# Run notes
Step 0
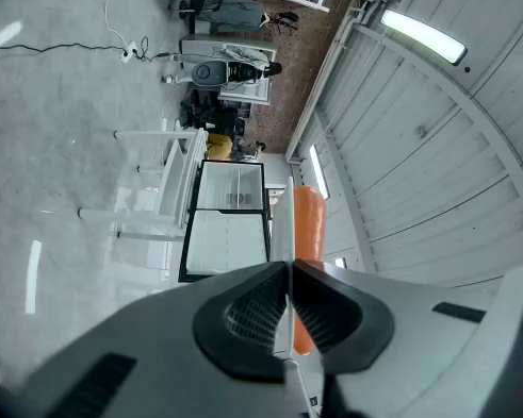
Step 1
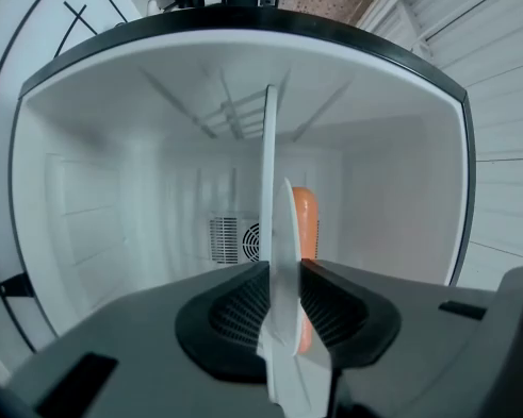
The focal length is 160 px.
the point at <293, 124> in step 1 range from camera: 16 cm
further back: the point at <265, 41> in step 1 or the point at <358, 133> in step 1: the point at <358, 133> in step 1
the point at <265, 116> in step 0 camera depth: 364 cm
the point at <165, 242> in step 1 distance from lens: 29 cm
